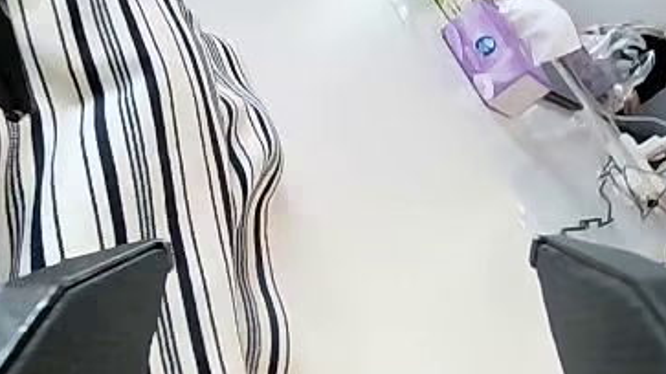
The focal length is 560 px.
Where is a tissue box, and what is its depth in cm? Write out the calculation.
Location: (494, 57)
Endpoints: (462, 12), (527, 107)
Size in the image = √((527 - 462)² + (107 - 12)²) = 115 px
Real size ≈ 14.8 cm
Depth = focal length · real size / size in the image = 560 · 14.8 / 115 = 72.1 cm
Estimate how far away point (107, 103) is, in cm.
20.0
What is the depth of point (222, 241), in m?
0.213
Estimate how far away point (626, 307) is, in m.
0.071
